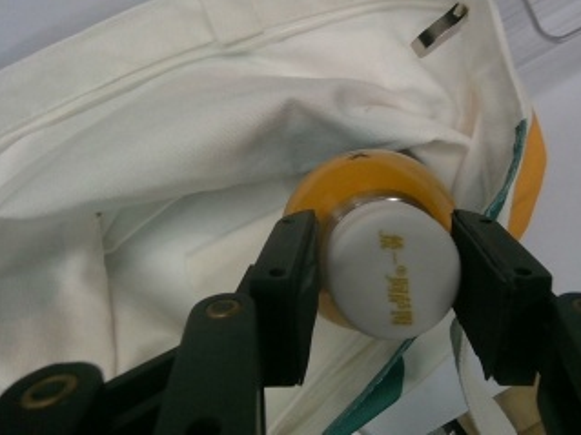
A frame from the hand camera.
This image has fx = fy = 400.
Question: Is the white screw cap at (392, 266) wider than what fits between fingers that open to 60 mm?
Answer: Nope

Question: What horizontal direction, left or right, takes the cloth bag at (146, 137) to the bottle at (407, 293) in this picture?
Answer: Right

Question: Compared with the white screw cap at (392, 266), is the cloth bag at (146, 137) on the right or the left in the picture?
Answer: Left

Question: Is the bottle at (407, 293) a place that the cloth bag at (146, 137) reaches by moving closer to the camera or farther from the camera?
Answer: Closer

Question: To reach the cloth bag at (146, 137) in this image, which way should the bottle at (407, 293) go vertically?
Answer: Up

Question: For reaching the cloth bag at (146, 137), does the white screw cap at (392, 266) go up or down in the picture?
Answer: Up

